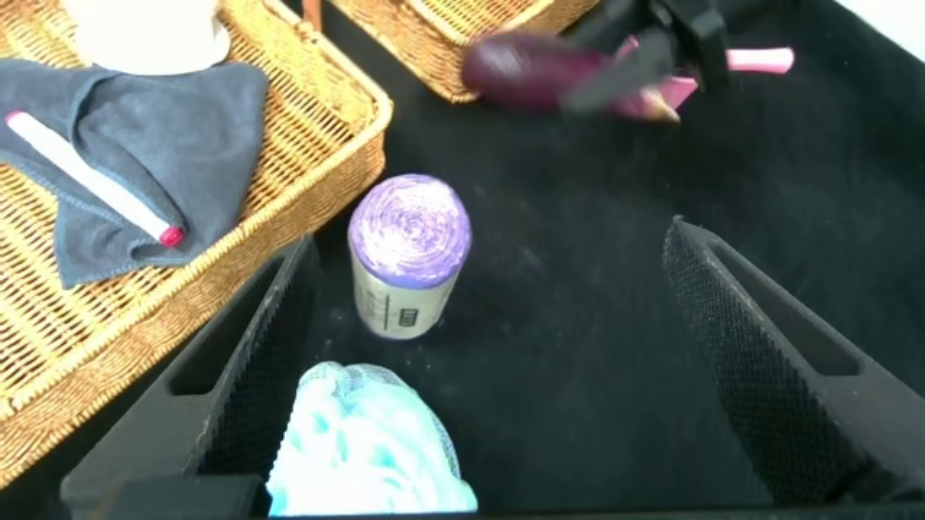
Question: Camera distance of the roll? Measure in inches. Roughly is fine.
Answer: 9 in

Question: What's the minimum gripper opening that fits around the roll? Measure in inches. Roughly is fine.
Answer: 2 in

